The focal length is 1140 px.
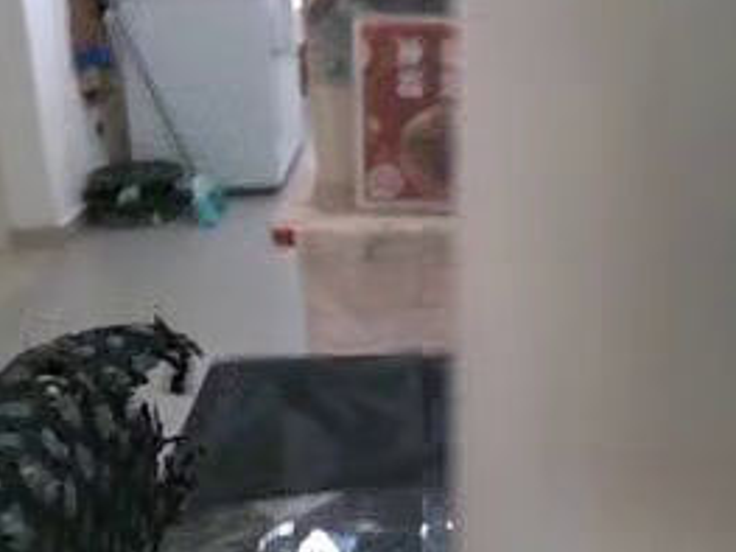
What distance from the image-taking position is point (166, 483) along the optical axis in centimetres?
9.2

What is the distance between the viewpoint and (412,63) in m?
1.139

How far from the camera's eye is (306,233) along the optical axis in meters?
1.159

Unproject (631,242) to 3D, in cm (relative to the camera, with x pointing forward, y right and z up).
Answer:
(5.1, 1.2, 0.1)

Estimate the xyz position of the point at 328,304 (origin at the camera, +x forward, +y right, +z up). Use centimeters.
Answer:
(117.6, -3.8, -3.1)

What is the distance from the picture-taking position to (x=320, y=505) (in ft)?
2.061

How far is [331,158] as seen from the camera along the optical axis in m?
1.220

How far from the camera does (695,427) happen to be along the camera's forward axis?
5.2cm

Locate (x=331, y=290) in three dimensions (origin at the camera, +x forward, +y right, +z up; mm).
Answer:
(1172, -35, -16)

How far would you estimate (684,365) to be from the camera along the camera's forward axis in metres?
0.051

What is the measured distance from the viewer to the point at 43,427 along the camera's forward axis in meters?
0.078

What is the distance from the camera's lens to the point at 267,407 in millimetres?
753
